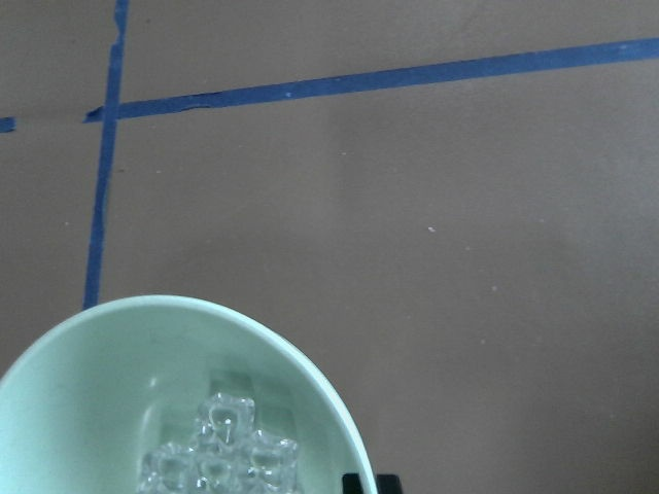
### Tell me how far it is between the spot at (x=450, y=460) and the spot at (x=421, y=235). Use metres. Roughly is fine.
~0.10 metres.

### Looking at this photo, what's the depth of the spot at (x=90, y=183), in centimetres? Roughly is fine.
~28 centimetres.

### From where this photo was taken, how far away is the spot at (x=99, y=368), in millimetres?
~182 millimetres.

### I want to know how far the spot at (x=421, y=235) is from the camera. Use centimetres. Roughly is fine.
~23 centimetres.

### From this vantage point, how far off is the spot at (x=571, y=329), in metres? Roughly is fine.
~0.21 metres.

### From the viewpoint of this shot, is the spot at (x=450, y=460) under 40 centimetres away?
Yes.

